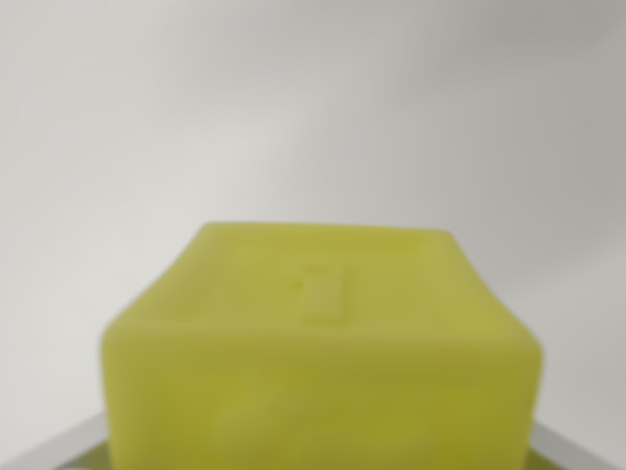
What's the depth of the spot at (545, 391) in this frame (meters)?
0.322m.
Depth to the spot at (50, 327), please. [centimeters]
32.1cm.
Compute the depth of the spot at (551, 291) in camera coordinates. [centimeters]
30.4cm.
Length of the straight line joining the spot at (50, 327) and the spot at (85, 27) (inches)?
7.0in.
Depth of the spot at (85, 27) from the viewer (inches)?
10.7in.
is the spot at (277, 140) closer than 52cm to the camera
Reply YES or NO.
YES.
